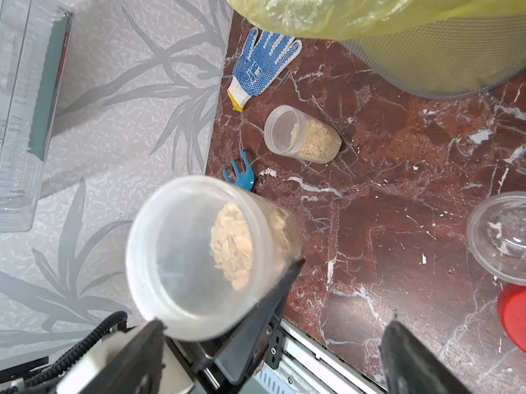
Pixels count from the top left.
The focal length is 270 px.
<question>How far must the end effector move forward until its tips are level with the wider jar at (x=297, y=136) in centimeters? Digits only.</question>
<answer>28.6</answer>
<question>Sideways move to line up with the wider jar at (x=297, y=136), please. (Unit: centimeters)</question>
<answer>3.2 right</answer>
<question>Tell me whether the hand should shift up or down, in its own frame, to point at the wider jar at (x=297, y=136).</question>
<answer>down</answer>
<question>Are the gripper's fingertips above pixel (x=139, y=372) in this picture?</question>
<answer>yes</answer>
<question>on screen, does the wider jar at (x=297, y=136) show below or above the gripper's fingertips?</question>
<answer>above</answer>
